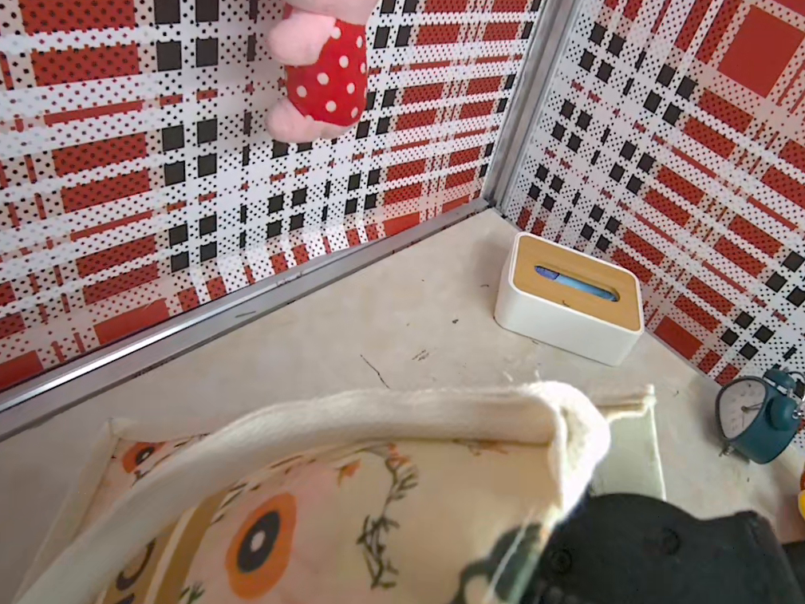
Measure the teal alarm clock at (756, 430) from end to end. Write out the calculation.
True size ≈ 9.5 cm
Edge pixels: (753, 461), (763, 376)
Apparent size = sqrt((763 - 753)^2 + (461 - 376)^2) = 86 px
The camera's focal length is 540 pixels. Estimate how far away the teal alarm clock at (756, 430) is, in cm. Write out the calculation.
Depth = focal length * true size / apparent size = 540 * 9.5 / 86 = 59.7 cm
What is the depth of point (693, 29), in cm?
66.1
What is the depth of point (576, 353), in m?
0.688
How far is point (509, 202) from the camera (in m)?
0.912
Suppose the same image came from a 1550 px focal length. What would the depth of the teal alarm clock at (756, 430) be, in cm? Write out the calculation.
Depth = focal length * true size / apparent size = 1550 * 9.5 / 86 = 171.2 cm
